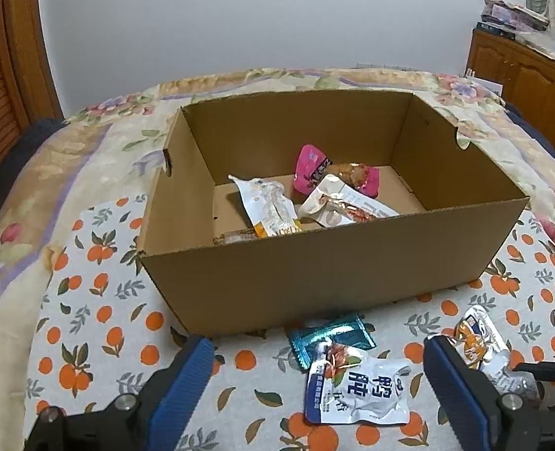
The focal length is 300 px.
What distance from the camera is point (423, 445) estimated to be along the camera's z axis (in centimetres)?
17.1

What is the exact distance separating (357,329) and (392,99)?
0.302 metres

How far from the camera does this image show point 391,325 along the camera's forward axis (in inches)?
10.07

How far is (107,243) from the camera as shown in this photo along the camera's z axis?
0.356 metres

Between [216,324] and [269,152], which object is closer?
[216,324]

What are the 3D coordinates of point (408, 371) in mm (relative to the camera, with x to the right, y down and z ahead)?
(110, 124, 218)

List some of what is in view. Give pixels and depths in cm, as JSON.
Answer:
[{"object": "white-and-blue packet", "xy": [355, 391], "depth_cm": 20.1}, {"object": "open cardboard box", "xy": [323, 266], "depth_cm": 20.2}, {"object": "teal packet", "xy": [333, 332], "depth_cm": 24.2}]

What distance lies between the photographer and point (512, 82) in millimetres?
1164

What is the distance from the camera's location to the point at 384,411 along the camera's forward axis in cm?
19.2

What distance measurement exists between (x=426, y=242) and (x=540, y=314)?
0.210m

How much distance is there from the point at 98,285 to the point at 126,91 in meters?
1.633

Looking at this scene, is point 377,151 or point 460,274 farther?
point 377,151

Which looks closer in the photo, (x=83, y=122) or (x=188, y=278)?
(x=188, y=278)

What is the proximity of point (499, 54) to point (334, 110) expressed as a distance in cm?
168.9

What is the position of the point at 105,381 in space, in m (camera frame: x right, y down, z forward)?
(-0.170, 0.140, 0.225)

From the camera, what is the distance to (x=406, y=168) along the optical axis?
0.399 metres

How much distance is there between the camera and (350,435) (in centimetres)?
18.8

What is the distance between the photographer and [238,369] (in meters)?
0.236
